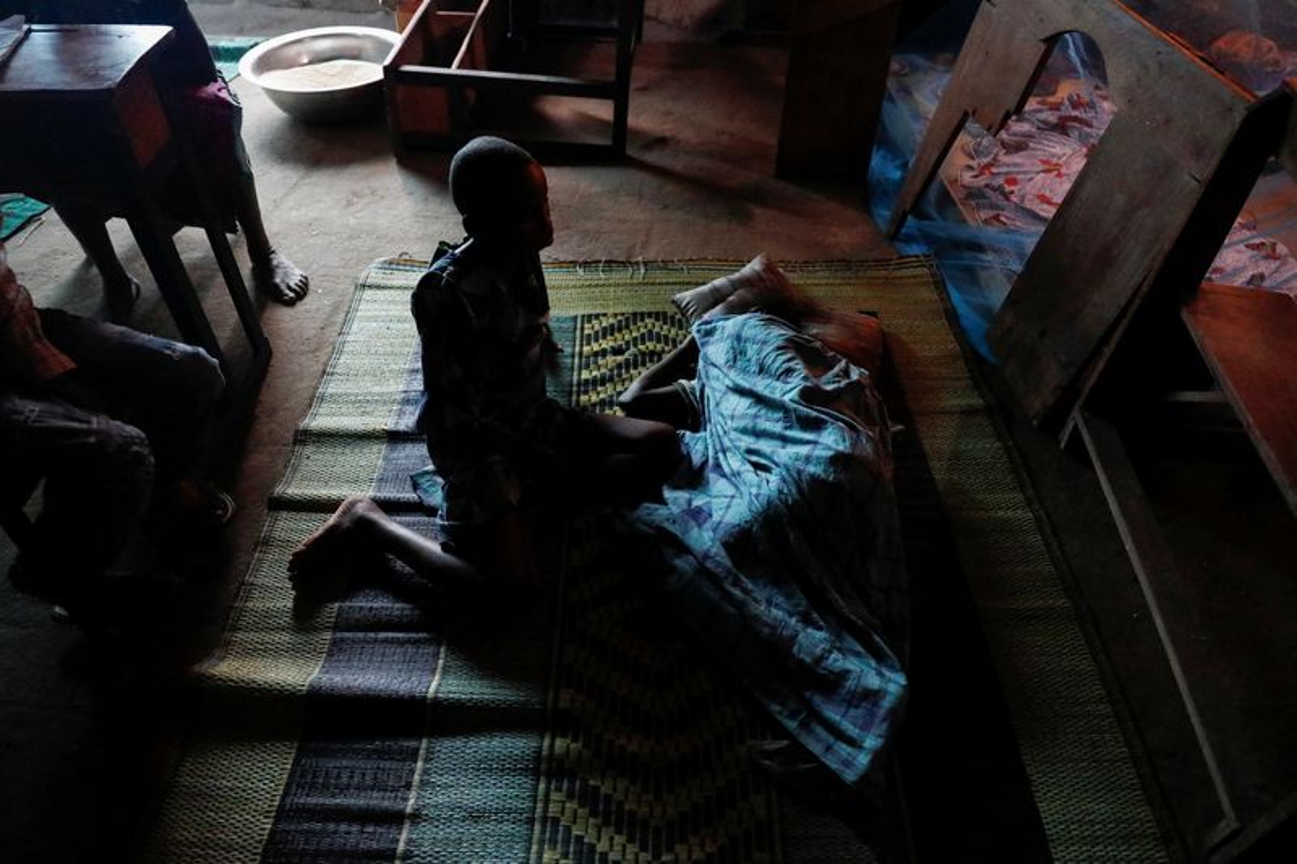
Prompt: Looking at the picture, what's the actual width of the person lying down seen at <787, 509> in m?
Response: That'd be about 0.42 meters.

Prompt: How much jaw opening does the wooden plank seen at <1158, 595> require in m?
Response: It's about 0.07 meters across.

